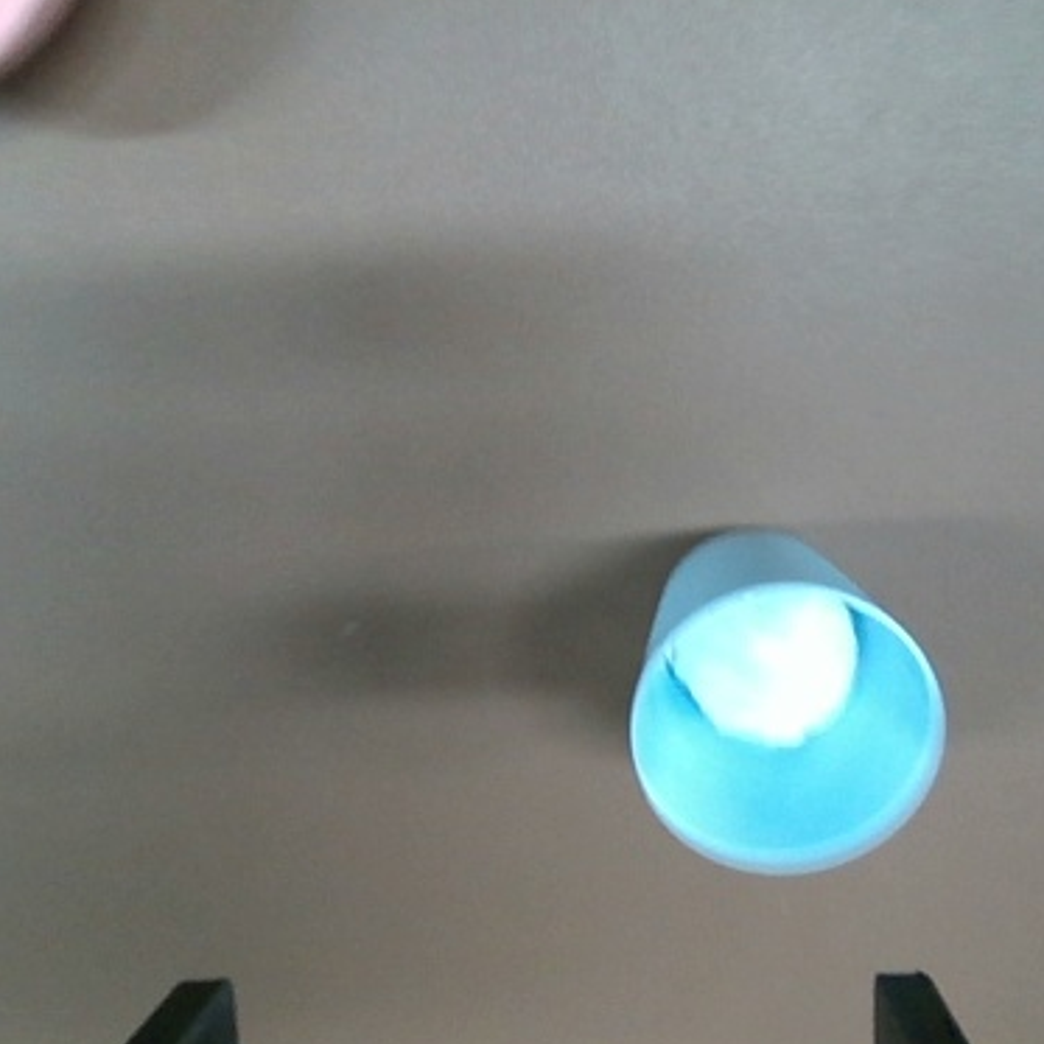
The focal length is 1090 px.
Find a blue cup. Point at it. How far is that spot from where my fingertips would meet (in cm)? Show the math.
Where the fingertips would meet: pixel (559, 989), depth ≈ 16.4 cm
Blue cup: pixel (771, 793), depth ≈ 30.7 cm
Ahead = object depth − fingertip depth = 30.7 − 16.4 = 14.3 cm
Right of the fingertips ≈ 5.0 cm
Down from the fingertips ≈ -0.4 cm
Total distance = √(ahead² + right² + down²) = √(14.3² + 5.0² + (-0.4)²) = 15.2 cm
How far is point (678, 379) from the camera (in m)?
0.315
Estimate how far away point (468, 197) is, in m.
0.299
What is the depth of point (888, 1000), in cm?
13.9
